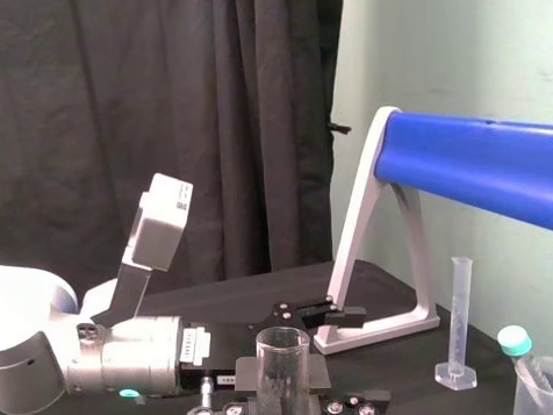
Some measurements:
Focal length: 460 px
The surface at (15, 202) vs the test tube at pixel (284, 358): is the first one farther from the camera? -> Yep.
